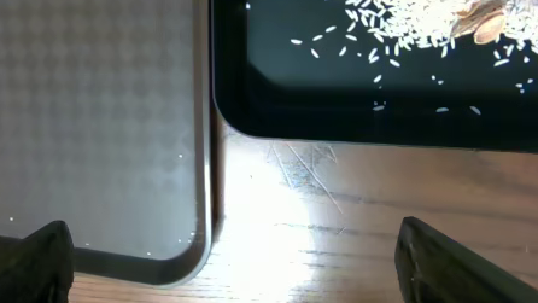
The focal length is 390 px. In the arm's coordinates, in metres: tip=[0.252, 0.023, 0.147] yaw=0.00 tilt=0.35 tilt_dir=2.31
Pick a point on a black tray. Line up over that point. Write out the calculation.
Black tray: pixel (293, 95)
Where the gripper would land: (282, 136)
Gap right in the picture ≈ 0.002 m
Gap up in the picture ≈ 0.018 m
Picture right, in the arm's axes = (cos(yaw), sin(yaw)) = (cos(0.00), sin(0.00)) = (1.000, 0.000)
Picture up, in the arm's axes = (-sin(yaw), cos(yaw)) = (0.000, 1.000)
Move = gap right · picture right + gap up · picture up = 0.002 · (1.000, 0.000) + 0.018 · (0.000, 1.000) = (0.002, 0.018) m
Target = tip + move = (0.252, 0.023) + (0.002, 0.018) = (0.254, 0.041) m
Length of the move = √(0.002² + 0.018²) = 0.018 m
Already lined up (within 0.02 m)? 0.018 < 0.02, so yes
